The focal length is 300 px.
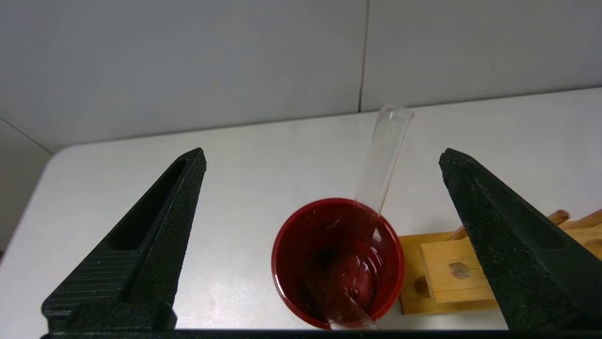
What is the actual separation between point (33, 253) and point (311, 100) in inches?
13.28

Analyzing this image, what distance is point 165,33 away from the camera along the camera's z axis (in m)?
0.264

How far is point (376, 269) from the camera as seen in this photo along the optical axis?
227 millimetres

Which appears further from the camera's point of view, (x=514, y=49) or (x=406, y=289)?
(x=514, y=49)

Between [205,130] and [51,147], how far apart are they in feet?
0.692

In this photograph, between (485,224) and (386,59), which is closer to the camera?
(485,224)

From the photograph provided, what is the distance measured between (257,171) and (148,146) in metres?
0.147

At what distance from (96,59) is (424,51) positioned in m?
0.312

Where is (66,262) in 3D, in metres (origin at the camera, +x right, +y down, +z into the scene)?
(-0.236, 0.096, 0.305)

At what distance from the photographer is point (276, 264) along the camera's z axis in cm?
19.3

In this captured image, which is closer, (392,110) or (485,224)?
(485,224)

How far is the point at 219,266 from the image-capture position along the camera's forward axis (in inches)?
11.18

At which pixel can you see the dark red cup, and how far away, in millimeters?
(338, 263), 255 millimeters

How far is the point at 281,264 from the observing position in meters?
0.205

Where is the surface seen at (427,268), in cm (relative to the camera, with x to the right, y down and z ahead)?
(7.7, 6.0, 18.0)

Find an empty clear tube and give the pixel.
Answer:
(383, 156)

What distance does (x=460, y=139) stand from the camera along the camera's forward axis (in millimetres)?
323

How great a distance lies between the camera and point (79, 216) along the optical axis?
332 mm

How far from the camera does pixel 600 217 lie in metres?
0.195
